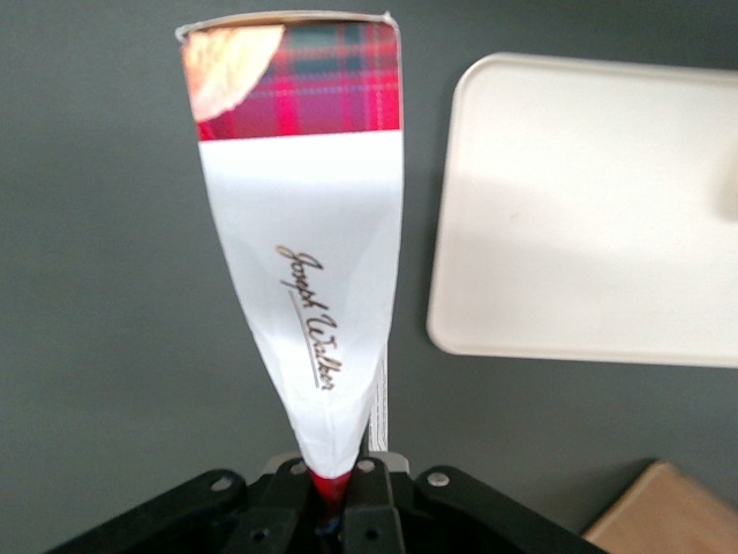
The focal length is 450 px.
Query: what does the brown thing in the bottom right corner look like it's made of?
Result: wood, by the look of it
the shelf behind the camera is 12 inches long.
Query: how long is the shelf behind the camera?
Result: the shelf is 12 inches long.
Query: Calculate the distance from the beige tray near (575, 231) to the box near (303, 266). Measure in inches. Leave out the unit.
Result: 15.0
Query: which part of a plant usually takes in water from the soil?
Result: the roots
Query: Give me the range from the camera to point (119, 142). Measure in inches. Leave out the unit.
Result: 14.9
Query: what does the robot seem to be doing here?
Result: it seems to be gripping a white and red tartan package, maybe to move it.
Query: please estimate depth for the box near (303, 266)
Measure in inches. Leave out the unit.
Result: 3.7
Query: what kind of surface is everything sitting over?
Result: a plain dark grey surface
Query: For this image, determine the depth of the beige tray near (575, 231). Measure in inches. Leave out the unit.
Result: 16.3
